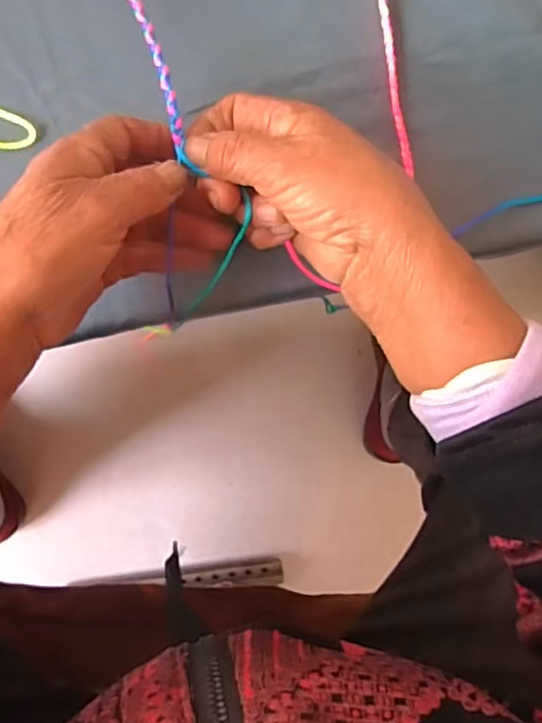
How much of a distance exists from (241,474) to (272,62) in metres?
0.563

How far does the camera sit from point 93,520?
0.778 metres

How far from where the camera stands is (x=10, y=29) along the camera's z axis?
31.3 cm

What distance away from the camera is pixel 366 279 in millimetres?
280

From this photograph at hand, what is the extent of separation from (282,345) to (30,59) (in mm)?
508

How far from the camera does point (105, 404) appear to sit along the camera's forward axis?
76.9 cm

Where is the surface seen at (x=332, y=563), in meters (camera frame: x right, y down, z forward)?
(0.081, 0.270, 0.829)

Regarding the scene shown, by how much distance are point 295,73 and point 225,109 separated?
0.067 m

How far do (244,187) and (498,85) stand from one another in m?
0.180

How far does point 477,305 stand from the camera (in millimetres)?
265

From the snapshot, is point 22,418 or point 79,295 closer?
point 79,295

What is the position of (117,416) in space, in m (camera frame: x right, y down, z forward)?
(-0.196, 0.070, 0.776)

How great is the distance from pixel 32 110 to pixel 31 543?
59.6 centimetres

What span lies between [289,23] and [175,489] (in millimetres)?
593

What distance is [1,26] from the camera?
312 millimetres

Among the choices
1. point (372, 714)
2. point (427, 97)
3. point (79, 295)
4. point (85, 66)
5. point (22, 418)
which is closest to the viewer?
point (372, 714)

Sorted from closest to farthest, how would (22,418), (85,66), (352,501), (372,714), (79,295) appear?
(372,714), (79,295), (85,66), (22,418), (352,501)

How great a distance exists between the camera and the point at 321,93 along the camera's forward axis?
0.345m

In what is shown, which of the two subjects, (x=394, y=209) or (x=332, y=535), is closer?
(x=394, y=209)

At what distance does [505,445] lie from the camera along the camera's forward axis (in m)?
0.261

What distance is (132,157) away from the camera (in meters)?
0.292

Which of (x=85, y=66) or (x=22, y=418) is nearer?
(x=85, y=66)

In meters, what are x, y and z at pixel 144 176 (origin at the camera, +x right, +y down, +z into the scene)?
(-0.056, -0.081, 0.266)
